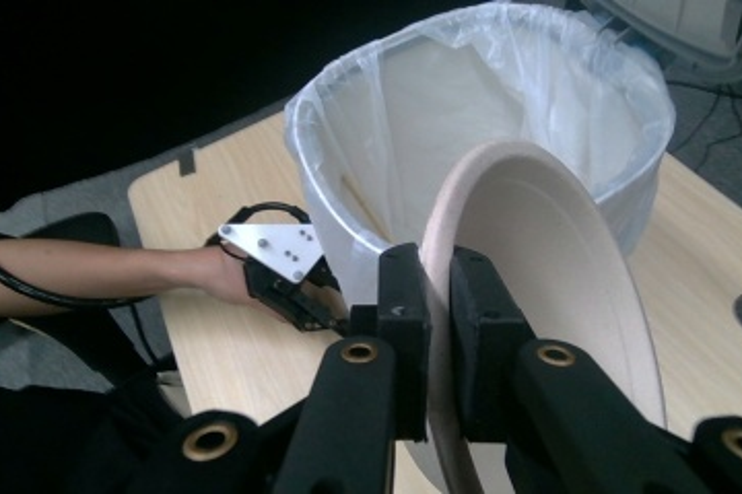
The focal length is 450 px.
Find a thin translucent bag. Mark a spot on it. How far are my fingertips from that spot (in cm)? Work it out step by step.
Where the fingertips would meet: pixel (420, 273), depth ≈ 11.2 cm
Thin translucent bag: pixel (526, 93), depth ≈ 32.7 cm
Ahead = object depth − fingertip depth = 32.7 − 11.2 = 21.5 cm
Right of the fingertips ≈ 9.5 cm
Down from the fingertips ≈ -11.9 cm
Straight-line distance = √(ahead² + right² + down²) = √(21.5² + 9.5² + (-11.9)²) = 26.3 cm
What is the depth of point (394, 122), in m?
0.354
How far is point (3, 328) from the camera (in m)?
1.288
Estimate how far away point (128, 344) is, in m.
0.671
